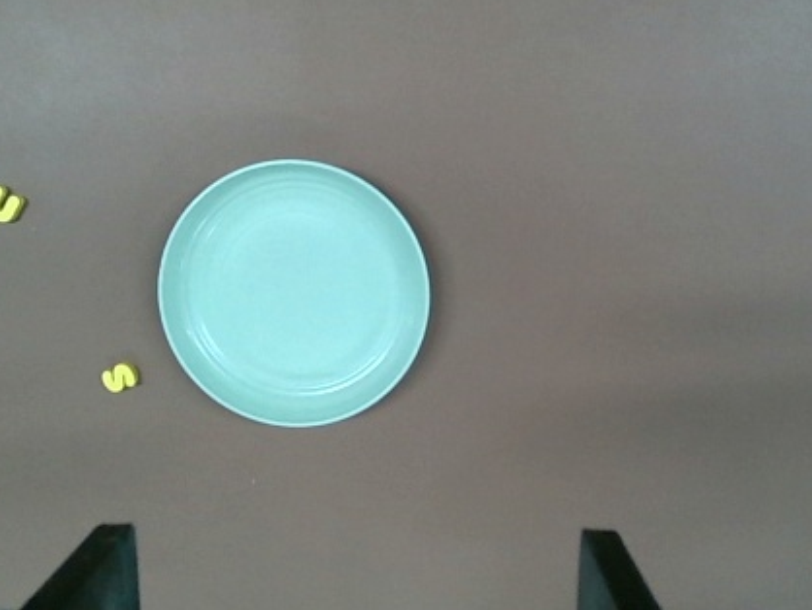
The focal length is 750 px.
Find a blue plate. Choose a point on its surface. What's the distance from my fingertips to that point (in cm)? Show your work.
Where the fingertips would meet: pixel (365, 546), depth ≈ 16.4 cm
Blue plate: pixel (296, 290), depth ≈ 56.7 cm
Ahead = object depth - fingertip depth = 56.7 - 16.4 = 40.3 cm
Right of the fingertips ≈ -7.8 cm
Down from the fingertips ≈ -4.7 cm
Straight-line distance = sqrt(ahead^2 + right^2 + down^2) = sqrt(40.3^2 + (-7.8)^2 + (-4.7)^2) = 41.3 cm
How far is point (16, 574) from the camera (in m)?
0.615
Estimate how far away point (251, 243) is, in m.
0.561
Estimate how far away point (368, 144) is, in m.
0.554
